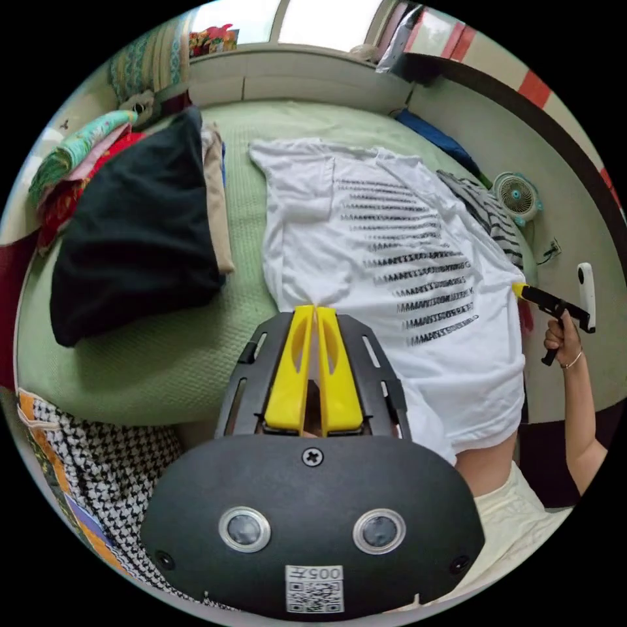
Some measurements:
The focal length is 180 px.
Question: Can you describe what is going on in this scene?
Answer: A white shirt with rows of black print is spread out on a bed with a pale green cover, and folded clothes and fabrics are piled to the left. A black gripper with yellow jaws reaches in from the bottom, and a person's hand holds another black tool with a yellow tip at the right. A small fan stands near the wall, and bright windows are at the top.

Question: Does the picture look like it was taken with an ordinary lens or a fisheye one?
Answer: It looks like a fisheye lens, as the view is a curved circle surrounded by black.

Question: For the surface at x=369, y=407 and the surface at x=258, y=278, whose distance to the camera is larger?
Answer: surface at x=258, y=278

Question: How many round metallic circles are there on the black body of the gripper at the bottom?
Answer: There are two round metallic circles on it.

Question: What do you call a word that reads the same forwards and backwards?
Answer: It is called a palindrome.

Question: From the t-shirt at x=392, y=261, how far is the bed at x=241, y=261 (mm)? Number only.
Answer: 214

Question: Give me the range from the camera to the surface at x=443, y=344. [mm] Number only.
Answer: 231

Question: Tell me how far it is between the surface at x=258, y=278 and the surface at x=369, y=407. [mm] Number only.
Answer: 205

